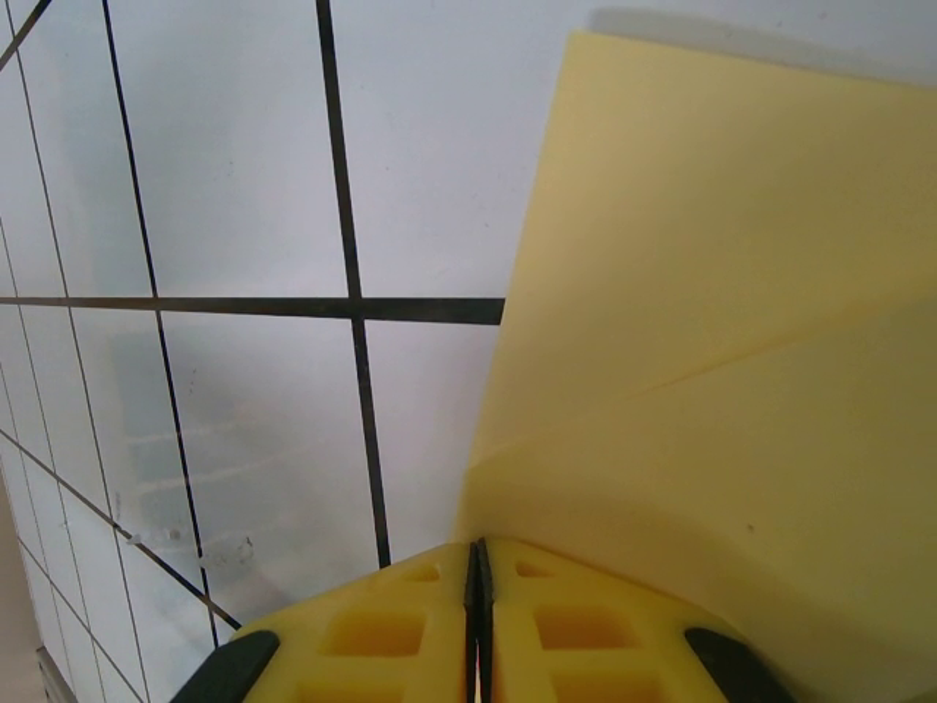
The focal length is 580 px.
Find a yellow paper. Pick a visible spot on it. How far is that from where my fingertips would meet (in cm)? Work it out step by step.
Where the fingertips would meet: at (480, 571), depth ≈ 9.3 cm
Yellow paper: at (707, 425), depth ≈ 6.6 cm
Ahead = object depth - fingertip depth = 6.6 - 9.3 = -2.7 cm
Right of the fingertips ≈ 2.5 cm
Down from the fingertips ≈ -2.7 cm
Distance = √(ahead² + right² + down²) = √((-2.7)² + 2.5² + (-2.7)²) = 4.6 cm
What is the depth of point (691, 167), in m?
0.062
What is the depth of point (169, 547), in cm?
21.1
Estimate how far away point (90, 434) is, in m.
0.258
